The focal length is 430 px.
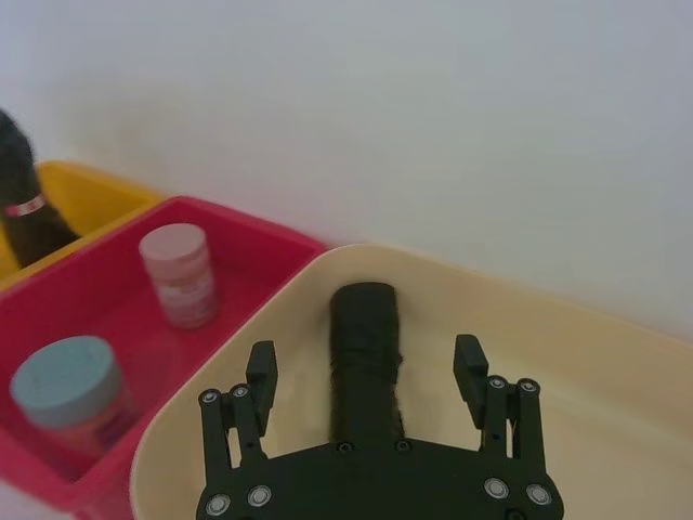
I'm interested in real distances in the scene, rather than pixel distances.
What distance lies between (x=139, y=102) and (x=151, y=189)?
0.285 ft

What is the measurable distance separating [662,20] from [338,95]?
0.19 metres

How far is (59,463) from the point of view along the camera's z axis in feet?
0.86

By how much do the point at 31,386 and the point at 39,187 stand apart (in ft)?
0.69

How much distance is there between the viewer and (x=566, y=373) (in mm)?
324

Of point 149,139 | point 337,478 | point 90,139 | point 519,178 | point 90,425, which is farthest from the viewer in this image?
point 90,139

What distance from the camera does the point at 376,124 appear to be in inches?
11.88

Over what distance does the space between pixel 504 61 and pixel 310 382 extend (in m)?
0.26

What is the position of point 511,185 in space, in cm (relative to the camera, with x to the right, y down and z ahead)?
(10.8, -4.9, 28.0)

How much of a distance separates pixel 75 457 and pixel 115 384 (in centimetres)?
5.9

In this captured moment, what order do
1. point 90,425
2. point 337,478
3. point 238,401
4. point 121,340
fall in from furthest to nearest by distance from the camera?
1. point 121,340
2. point 90,425
3. point 238,401
4. point 337,478

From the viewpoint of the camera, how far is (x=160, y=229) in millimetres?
345

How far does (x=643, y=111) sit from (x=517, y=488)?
0.21 meters

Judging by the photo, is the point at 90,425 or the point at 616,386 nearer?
the point at 90,425

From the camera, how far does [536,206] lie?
28.0 centimetres

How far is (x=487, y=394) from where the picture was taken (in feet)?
0.48

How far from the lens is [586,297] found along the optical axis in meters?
0.30

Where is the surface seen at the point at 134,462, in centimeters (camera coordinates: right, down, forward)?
(-10.2, 9.6, 20.1)

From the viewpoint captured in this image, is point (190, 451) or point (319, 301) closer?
point (190, 451)

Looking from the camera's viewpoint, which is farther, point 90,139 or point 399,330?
point 90,139

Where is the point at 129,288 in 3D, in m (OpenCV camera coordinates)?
(-0.200, 0.027, 0.386)

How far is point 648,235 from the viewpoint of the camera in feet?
0.84

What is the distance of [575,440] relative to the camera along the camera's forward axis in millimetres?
294
